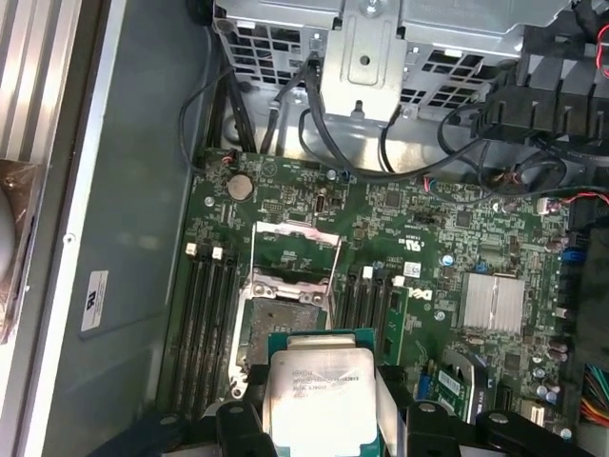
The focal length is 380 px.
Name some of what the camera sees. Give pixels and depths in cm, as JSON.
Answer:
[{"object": "cover", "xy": [296, 229], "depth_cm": 25.5}]

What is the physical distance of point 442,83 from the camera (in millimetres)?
276

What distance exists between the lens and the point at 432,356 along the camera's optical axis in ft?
0.968

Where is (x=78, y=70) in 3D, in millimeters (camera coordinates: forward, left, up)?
(158, 95, 69)

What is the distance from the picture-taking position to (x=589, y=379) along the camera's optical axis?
270mm

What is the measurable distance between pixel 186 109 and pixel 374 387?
0.227m

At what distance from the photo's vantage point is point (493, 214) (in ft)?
0.990

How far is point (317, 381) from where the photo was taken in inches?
6.11

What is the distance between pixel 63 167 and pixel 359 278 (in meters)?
0.207

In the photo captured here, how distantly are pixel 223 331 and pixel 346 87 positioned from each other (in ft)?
0.653

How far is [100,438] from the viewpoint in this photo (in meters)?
0.224

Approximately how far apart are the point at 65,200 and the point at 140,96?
78 millimetres

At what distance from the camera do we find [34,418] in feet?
0.491

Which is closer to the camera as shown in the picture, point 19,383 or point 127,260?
point 19,383

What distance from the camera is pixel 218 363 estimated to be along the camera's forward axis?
0.295 metres

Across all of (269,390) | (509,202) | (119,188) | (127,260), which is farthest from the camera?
(509,202)

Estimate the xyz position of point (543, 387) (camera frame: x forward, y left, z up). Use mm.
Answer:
(291, -189, -120)

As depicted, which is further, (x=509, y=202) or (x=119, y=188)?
(x=509, y=202)
